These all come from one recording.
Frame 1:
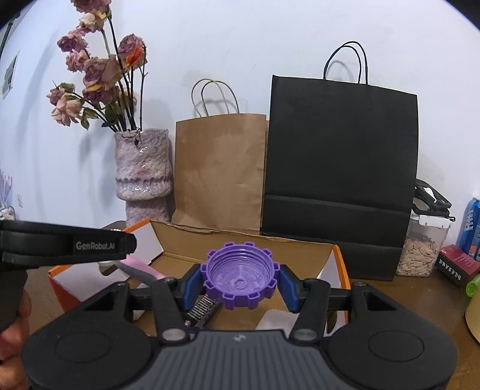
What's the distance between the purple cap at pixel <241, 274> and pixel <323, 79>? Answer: About 12.5 in
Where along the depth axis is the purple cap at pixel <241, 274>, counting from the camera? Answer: About 5.8 in
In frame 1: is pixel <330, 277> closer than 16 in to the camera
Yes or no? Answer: Yes
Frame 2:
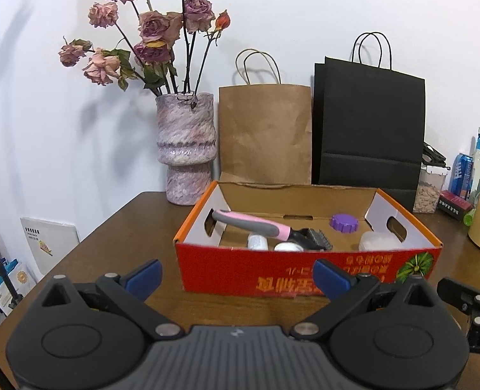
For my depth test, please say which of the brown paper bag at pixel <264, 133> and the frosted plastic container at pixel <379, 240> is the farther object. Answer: The brown paper bag
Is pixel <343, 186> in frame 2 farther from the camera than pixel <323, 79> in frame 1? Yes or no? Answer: Yes
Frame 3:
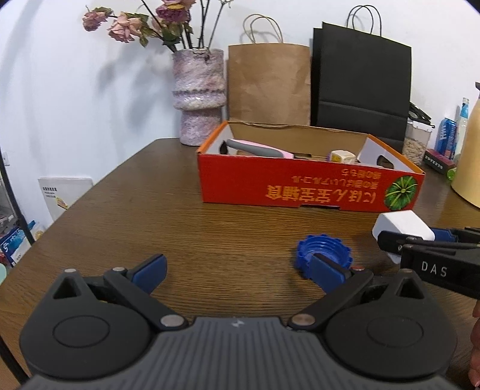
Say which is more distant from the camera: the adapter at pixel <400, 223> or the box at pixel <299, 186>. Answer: The box
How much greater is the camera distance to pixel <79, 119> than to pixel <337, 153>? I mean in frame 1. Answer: About 1.9 in
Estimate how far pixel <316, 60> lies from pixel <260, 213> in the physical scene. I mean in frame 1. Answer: About 13.2 in
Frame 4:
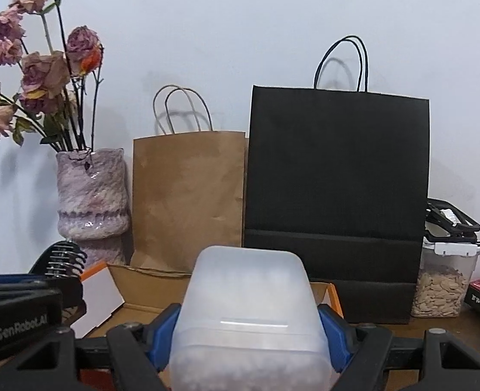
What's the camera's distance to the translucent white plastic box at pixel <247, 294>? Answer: About 4.9 in
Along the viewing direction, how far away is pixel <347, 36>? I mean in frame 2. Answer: About 17.4 in
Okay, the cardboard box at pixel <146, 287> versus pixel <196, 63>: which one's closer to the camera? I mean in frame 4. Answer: The cardboard box at pixel <146, 287>
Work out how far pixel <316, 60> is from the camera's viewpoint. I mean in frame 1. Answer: About 13.9 in
